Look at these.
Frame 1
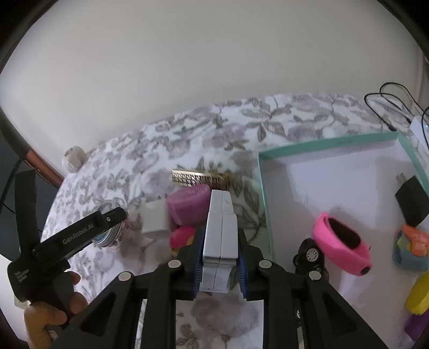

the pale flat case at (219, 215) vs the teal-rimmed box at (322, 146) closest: pale flat case
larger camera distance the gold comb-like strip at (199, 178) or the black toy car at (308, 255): gold comb-like strip
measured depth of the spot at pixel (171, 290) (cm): 6
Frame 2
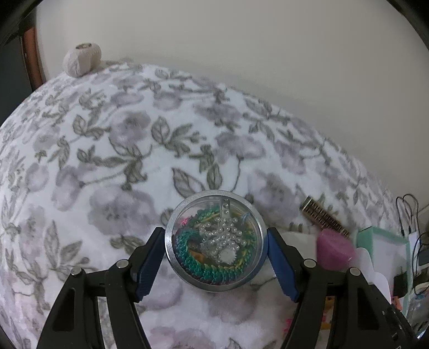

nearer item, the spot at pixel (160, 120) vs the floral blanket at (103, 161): floral blanket at (103, 161)
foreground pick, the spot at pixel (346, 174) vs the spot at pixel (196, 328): spot at pixel (196, 328)
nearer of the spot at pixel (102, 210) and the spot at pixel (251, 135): spot at pixel (102, 210)
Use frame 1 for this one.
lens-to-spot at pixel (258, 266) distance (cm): 8
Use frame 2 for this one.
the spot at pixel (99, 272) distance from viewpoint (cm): 6
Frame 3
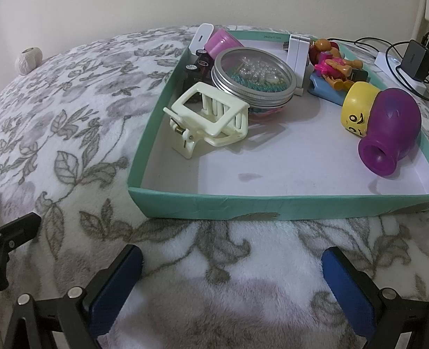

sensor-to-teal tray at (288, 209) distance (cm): 10
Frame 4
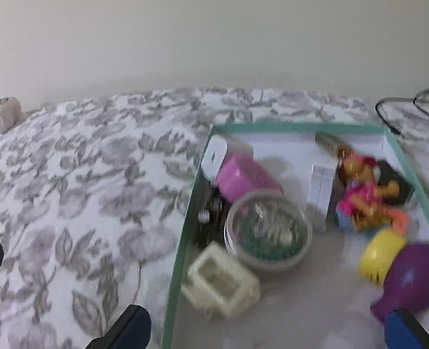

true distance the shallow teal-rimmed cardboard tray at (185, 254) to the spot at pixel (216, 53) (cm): 43
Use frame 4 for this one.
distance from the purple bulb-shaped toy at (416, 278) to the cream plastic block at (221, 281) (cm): 14
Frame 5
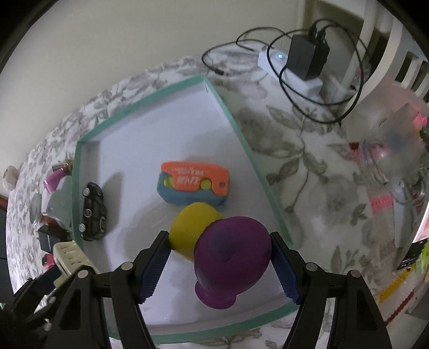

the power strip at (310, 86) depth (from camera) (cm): 17
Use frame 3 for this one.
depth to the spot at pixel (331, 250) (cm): 9
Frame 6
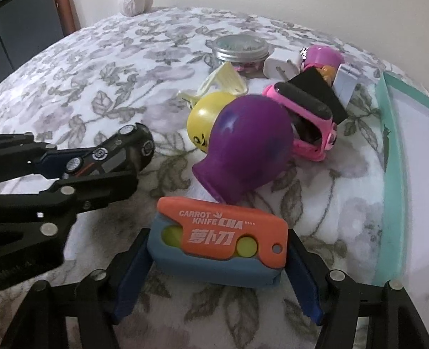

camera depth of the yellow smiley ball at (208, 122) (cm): 14
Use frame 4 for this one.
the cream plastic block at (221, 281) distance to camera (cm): 20
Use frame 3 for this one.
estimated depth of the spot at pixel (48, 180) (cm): 15
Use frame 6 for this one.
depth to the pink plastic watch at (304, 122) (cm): 15
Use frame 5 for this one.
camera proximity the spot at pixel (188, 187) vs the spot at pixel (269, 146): spot at pixel (188, 187)
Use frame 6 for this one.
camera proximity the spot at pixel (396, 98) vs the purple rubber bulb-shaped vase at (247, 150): purple rubber bulb-shaped vase at (247, 150)
